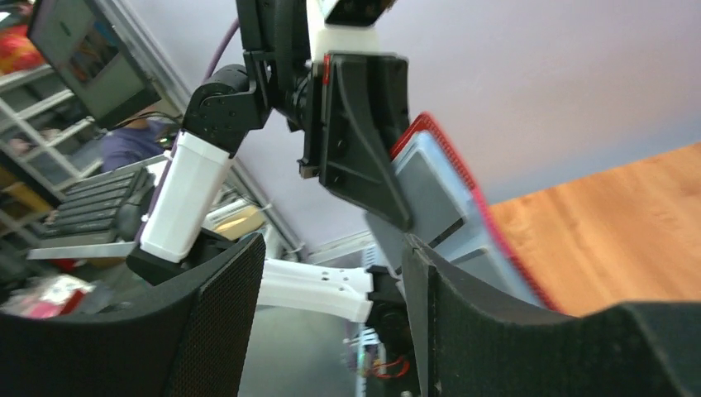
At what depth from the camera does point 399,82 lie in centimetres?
26.1

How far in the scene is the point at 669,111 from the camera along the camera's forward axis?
627 millimetres

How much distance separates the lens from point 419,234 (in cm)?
24.0

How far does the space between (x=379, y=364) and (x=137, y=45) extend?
0.652 meters

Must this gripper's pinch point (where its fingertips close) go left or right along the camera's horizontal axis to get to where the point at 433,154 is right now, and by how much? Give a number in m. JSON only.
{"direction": "right", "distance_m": 0.058}

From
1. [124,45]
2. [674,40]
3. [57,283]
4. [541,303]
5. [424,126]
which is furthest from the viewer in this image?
[57,283]

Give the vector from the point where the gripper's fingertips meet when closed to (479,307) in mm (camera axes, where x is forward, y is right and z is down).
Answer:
(-76, 33, 3)

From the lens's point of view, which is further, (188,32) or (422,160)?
(188,32)

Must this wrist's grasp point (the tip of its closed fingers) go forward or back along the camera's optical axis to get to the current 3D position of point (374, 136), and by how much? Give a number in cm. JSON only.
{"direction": "forward", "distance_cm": 9.4}

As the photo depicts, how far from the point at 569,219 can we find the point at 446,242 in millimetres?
509

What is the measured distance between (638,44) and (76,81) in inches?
38.43

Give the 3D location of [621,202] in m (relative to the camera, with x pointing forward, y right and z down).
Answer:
(0.595, 0.463, 0.010)

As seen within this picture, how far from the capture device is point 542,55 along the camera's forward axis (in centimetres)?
59.5

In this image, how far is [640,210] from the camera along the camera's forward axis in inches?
22.30

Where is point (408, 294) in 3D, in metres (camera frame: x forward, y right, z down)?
(0.129, 0.022, 0.035)

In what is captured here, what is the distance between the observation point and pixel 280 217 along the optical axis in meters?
0.828

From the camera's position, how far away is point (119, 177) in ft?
2.126

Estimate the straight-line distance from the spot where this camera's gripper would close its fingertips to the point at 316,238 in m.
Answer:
0.727

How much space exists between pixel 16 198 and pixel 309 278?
4.464m

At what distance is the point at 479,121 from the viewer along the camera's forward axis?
671mm

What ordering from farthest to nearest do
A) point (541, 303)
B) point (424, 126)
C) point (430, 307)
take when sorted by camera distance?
point (424, 126)
point (541, 303)
point (430, 307)

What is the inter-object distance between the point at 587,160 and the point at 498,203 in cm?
18.4

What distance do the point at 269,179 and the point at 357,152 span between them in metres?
0.554

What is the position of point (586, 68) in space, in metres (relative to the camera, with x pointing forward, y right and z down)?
(0.600, 0.408, -0.218)

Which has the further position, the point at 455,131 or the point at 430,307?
the point at 455,131

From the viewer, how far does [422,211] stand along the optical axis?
231 mm

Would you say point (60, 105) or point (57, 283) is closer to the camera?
point (57, 283)
